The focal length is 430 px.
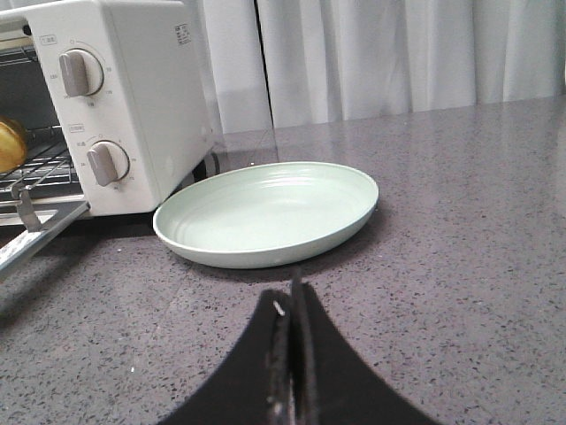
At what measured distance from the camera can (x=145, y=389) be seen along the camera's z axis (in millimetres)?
232

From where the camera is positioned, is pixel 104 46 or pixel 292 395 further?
pixel 104 46

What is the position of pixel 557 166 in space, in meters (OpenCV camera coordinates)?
(0.272, -0.035, 0.432)

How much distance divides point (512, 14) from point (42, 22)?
641 mm

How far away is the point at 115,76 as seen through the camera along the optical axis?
0.347m

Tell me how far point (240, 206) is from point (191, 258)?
12.1 centimetres

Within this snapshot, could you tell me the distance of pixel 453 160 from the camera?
489 mm

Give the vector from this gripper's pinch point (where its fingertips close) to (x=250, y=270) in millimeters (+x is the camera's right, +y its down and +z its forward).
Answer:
(-25, 19, 210)

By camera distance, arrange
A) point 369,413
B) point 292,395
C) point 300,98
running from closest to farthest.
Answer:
point 369,413 → point 292,395 → point 300,98

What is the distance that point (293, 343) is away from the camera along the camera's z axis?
0.308 feet

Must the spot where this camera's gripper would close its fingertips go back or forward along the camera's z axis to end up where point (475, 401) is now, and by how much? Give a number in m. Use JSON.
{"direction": "forward", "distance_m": 0.080}

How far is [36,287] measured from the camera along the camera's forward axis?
1.147 feet

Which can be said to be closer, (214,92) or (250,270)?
(250,270)

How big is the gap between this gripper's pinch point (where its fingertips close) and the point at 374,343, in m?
0.139

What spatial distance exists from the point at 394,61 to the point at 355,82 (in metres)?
0.070

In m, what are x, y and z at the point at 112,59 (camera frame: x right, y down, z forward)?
(-0.131, -0.111, 0.343)

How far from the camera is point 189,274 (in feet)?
1.102

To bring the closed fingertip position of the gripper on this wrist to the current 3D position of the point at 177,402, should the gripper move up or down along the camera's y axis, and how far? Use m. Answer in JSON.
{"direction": "down", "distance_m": 0.068}

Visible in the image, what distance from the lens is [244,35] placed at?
27.81 inches

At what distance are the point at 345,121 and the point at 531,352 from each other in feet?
1.830

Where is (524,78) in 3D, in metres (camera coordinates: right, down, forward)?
(0.388, -0.196, 0.697)

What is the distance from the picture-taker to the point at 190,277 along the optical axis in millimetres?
330

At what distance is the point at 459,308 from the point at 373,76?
530mm

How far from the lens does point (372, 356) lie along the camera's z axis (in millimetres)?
230

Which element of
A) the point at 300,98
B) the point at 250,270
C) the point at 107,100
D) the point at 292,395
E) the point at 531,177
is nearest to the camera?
the point at 292,395

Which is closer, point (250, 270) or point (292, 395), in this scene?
point (292, 395)

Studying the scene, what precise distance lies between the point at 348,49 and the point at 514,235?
45.9 centimetres
